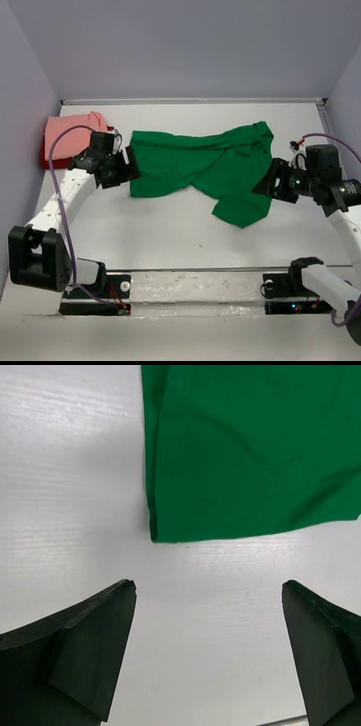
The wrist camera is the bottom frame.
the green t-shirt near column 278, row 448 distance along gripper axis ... 0.139 meters
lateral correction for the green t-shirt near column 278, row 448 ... Right
